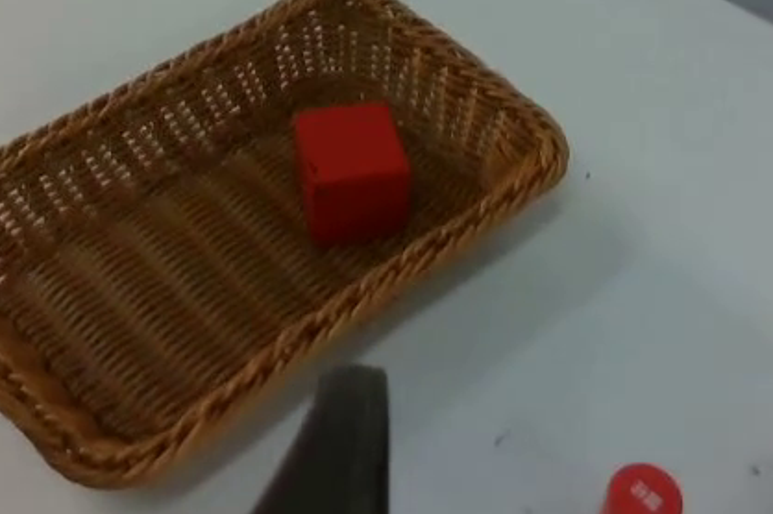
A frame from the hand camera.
width across the cube at (352, 161) ... 2.1 inches
distance between the basket at (122, 272) and the cube at (352, 161) ... 5.1 inches
range to the cube at (352, 161) ... 21.6 inches
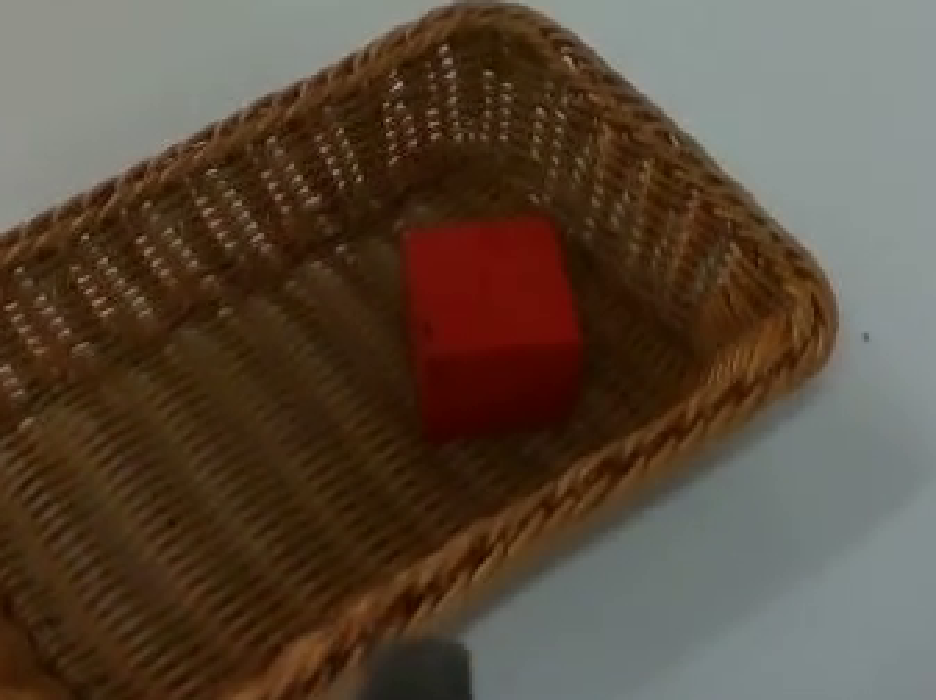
width across the block at (487, 284) ... 2.1 inches
distance between the basket at (134, 498) and the block at (487, 284) ... 5.3 inches
range to the basket at (134, 498) ... 21.6 inches
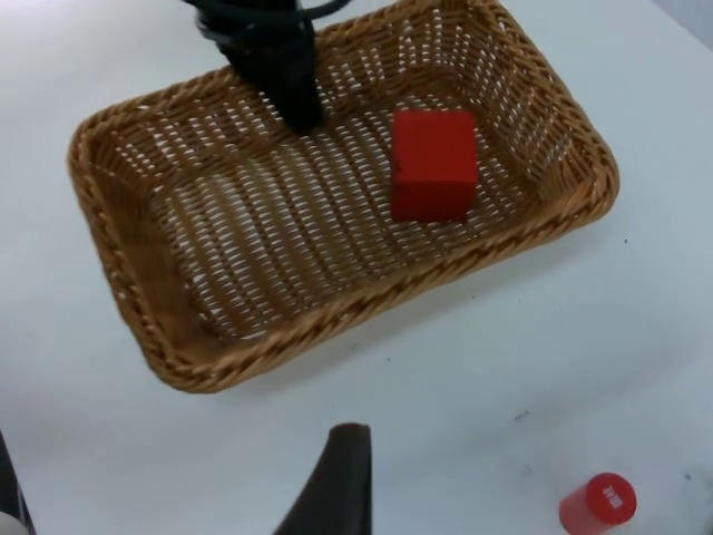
distance between the basket at (248, 240) and the block at (435, 178) ... 6.0 inches
range to the block at (435, 178) ... 19.4 inches
